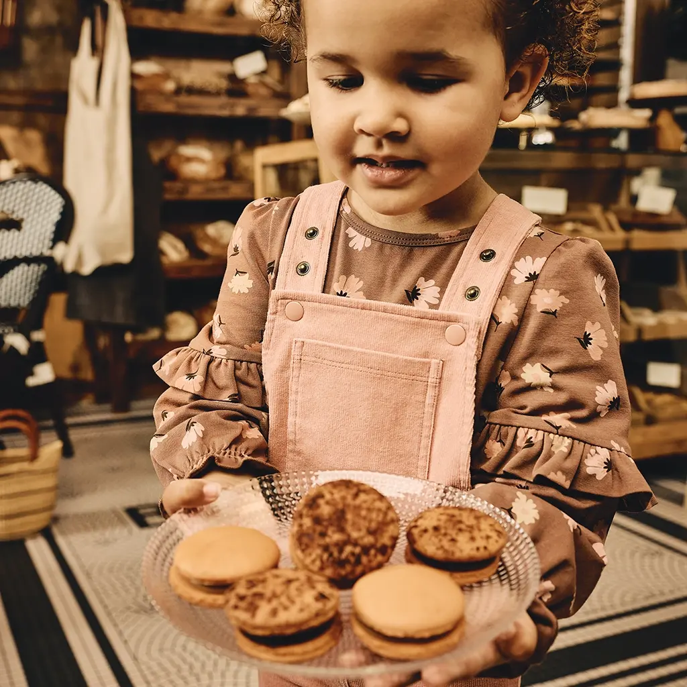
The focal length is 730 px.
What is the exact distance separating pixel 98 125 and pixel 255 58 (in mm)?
953

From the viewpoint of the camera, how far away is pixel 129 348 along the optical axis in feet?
12.7

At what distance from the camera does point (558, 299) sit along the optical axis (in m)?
0.77

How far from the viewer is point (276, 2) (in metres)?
0.93

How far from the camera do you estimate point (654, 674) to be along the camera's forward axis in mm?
1801

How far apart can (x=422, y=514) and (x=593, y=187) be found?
215 centimetres

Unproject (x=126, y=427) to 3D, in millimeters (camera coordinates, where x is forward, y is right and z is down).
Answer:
(3666, -1097, 422)

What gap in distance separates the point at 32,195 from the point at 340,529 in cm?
283

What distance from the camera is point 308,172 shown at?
272 cm

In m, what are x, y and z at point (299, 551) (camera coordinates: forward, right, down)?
(0.68, -0.04, 0.19)

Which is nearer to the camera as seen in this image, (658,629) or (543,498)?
(543,498)

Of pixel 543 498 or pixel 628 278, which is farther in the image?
pixel 628 278

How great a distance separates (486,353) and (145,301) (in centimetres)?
313

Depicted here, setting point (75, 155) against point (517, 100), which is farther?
point (75, 155)

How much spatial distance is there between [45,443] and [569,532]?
3.19m

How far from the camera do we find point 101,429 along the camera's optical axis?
11.9 feet

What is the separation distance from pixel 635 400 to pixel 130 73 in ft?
9.30

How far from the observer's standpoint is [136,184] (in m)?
3.67

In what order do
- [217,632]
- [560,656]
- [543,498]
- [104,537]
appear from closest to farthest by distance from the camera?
[217,632] < [543,498] < [560,656] < [104,537]

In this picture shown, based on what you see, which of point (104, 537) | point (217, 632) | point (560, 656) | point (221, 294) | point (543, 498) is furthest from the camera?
point (104, 537)

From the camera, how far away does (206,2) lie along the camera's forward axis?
3797 mm

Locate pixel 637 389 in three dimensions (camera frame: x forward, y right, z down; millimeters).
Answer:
(2859, 1159, 181)

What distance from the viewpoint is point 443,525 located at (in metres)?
0.69
